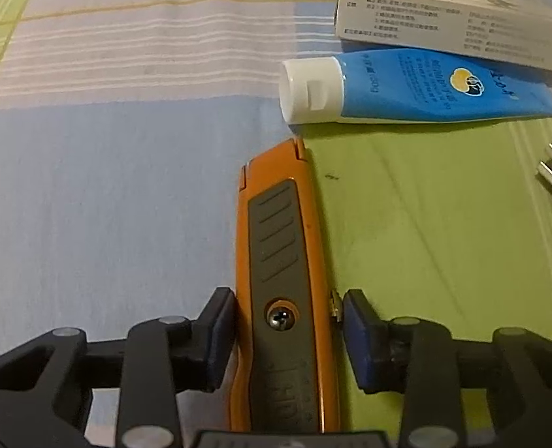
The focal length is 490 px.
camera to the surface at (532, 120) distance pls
Approximately 211 mm.
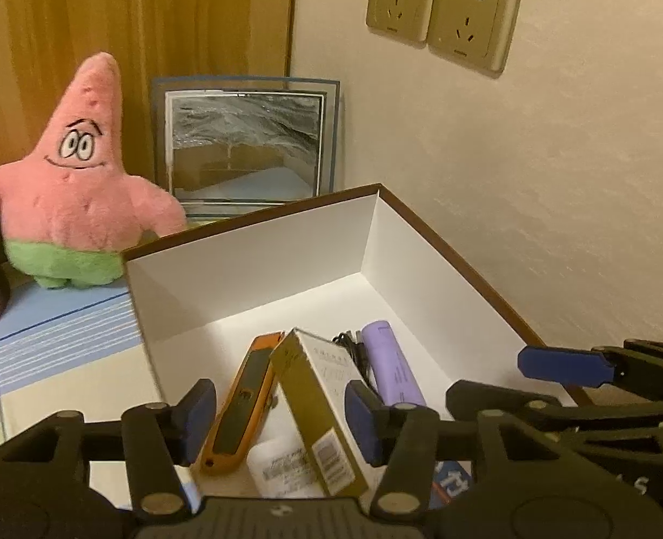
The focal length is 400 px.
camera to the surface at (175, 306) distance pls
Approximately 337 mm.
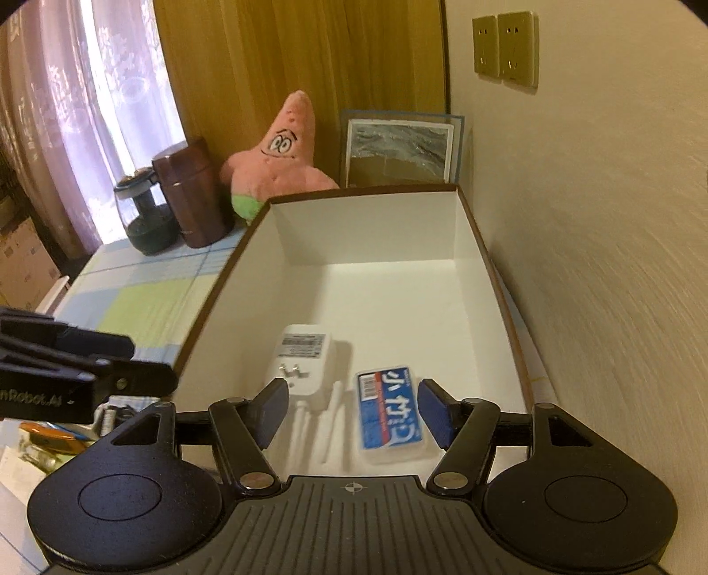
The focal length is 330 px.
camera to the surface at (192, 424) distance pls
Approximately 83 mm.
